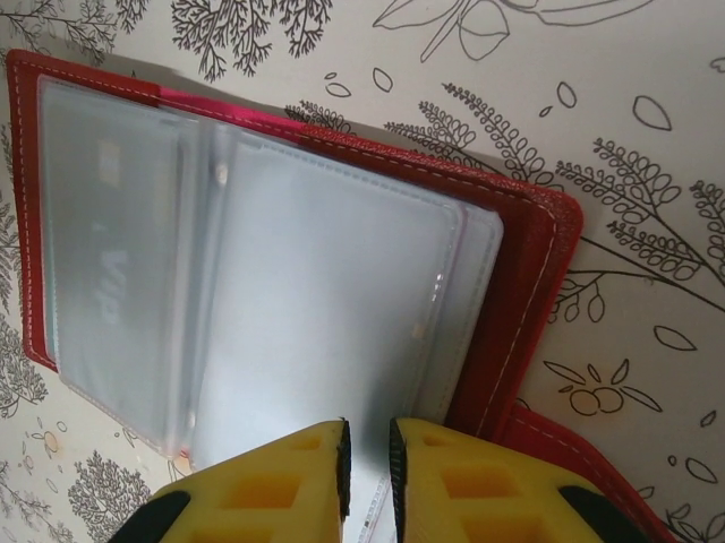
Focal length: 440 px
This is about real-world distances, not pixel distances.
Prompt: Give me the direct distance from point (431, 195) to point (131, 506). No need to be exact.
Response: 160 mm

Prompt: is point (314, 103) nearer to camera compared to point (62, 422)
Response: yes

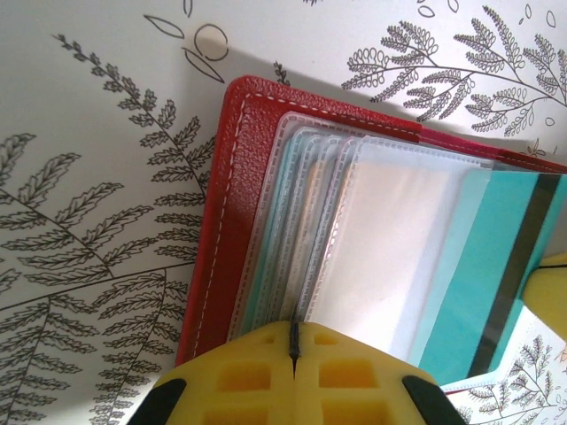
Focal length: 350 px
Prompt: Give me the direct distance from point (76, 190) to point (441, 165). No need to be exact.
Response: 92 mm

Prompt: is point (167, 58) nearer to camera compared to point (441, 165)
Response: yes

